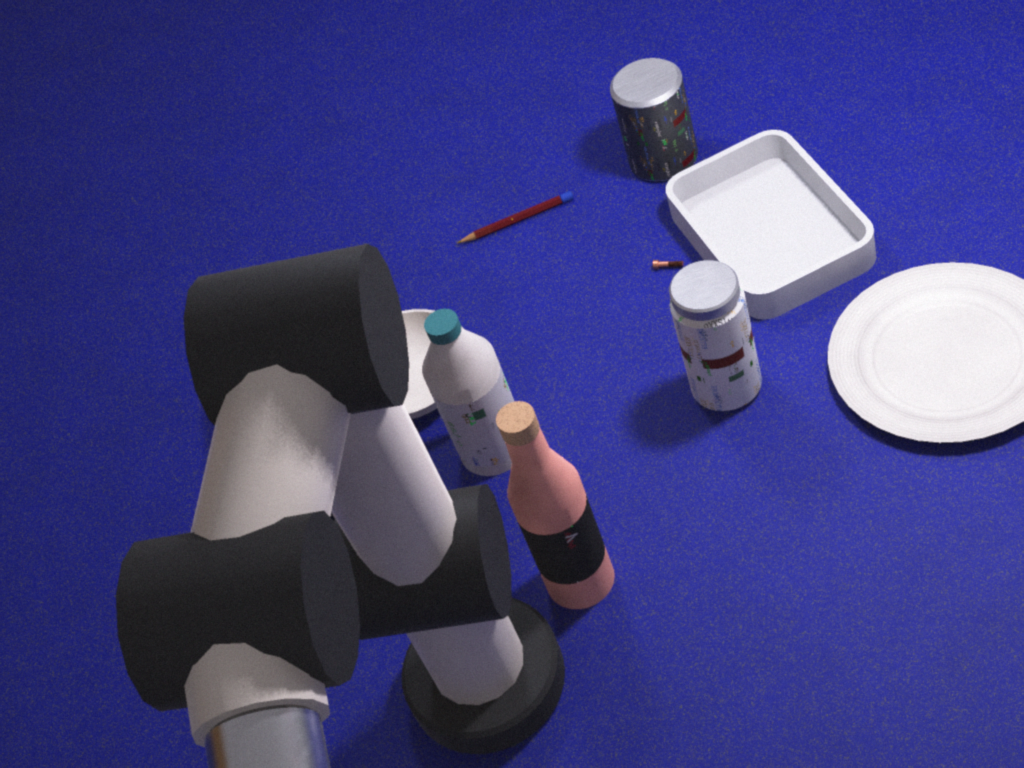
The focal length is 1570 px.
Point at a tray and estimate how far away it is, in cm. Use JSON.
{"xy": [772, 222], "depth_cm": 156.5}
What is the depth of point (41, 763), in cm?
137.7
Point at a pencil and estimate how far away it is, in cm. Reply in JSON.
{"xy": [519, 217], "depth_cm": 165.4}
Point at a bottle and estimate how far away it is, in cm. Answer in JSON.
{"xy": [554, 513], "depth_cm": 123.6}
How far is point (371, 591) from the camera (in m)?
1.13
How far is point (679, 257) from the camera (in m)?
1.57
